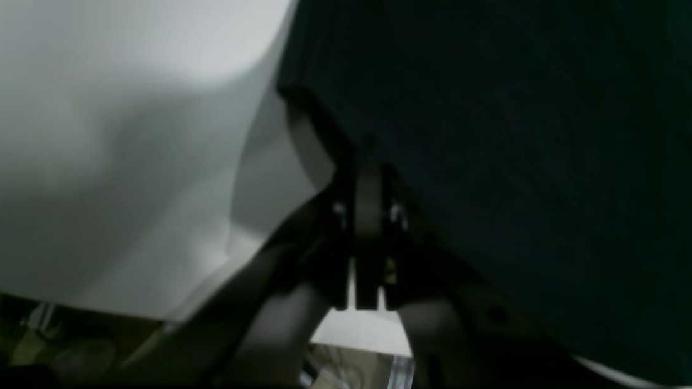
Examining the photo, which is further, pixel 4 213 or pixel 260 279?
pixel 4 213

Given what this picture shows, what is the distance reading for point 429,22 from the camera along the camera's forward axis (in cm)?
16.7

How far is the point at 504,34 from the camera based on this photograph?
17.1cm

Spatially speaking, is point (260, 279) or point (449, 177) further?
point (449, 177)

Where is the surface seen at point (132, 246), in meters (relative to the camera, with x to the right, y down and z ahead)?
(-0.095, 0.023, 0.157)

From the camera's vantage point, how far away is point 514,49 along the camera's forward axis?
0.565 feet

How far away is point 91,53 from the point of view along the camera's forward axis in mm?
166

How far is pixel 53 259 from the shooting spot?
0.15m

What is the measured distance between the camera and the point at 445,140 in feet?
0.54

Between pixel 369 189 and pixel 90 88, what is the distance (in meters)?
0.15

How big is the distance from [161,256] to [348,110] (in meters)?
0.11

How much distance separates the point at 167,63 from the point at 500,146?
6.66 inches

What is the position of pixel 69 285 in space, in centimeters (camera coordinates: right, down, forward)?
(-12.0, 3.9, 15.3)

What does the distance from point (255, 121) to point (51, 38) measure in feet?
0.34

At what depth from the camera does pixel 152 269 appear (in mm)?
156

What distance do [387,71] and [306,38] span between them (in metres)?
0.04

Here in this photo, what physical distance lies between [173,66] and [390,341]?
0.17m

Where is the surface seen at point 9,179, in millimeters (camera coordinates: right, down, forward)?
(-150, -7, 157)

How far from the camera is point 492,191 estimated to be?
16.6 centimetres

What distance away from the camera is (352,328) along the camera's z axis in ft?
0.55
